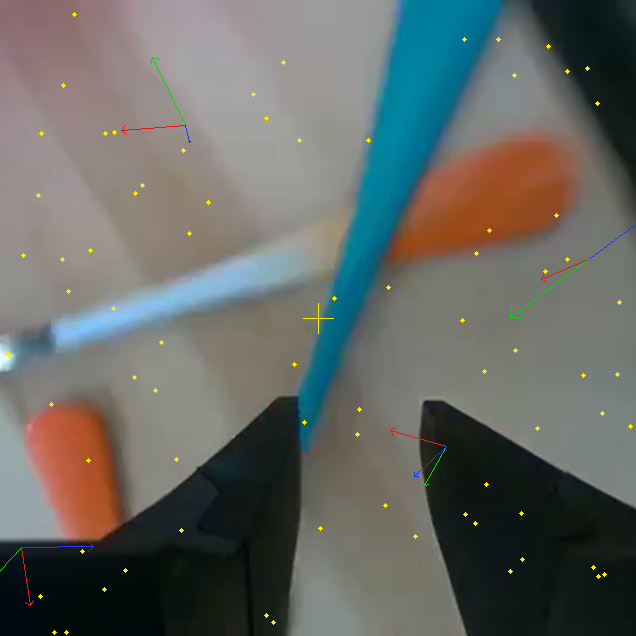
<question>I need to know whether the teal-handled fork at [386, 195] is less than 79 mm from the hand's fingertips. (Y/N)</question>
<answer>Y</answer>
